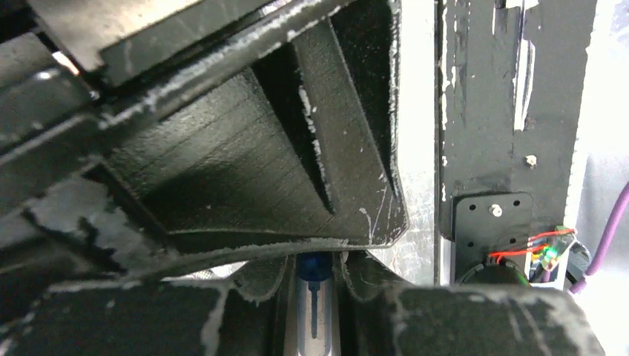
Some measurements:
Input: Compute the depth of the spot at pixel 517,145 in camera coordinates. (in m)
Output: Maybe 0.281m.
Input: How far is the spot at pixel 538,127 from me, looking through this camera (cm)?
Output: I'd say 27.5cm.
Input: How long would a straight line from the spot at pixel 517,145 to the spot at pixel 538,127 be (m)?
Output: About 0.022m apart.
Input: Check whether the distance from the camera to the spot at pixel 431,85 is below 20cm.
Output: No.
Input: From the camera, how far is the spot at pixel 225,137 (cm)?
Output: It's about 6.1cm away.
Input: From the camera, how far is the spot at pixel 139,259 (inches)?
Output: I'd estimate 2.0in.
